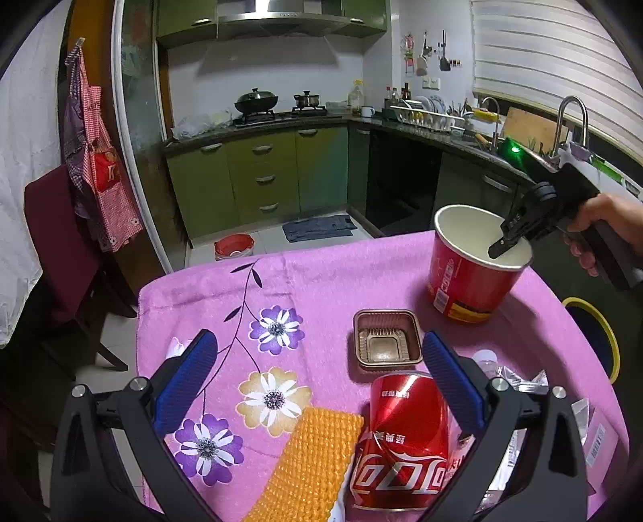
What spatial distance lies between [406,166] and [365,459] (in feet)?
4.298

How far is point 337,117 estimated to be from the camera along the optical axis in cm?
155.1

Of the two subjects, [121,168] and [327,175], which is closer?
[121,168]

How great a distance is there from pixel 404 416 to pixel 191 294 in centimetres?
29.2

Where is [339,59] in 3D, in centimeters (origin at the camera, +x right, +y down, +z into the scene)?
(18.0, -182.2, 164.8)

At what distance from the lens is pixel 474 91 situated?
1.072 meters

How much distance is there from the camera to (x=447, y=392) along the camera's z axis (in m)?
0.079

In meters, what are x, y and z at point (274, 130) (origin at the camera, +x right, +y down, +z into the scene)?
(-0.290, -0.865, 1.424)

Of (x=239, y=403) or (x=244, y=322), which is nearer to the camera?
(x=239, y=403)

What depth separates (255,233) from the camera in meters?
1.811

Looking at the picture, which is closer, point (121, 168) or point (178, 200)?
point (121, 168)

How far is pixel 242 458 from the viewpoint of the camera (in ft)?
0.518

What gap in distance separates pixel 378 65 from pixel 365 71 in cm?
20.6

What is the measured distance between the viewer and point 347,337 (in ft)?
0.859

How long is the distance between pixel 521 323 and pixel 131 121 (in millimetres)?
1429

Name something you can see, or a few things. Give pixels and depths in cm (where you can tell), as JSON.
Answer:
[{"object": "pink-clothed table", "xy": [321, 273], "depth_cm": 33.0}, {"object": "brown plastic tray", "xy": [385, 345], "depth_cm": 25.2}, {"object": "orange knitted cloth", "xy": [309, 465], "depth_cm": 12.9}, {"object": "red chair", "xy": [52, 240]}, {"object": "yellow-rimmed bin", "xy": [594, 337]}, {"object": "crushed red cola can", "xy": [402, 437], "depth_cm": 13.1}]

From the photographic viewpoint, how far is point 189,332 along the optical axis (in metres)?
0.266

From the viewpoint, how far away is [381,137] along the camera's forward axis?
129.0 centimetres
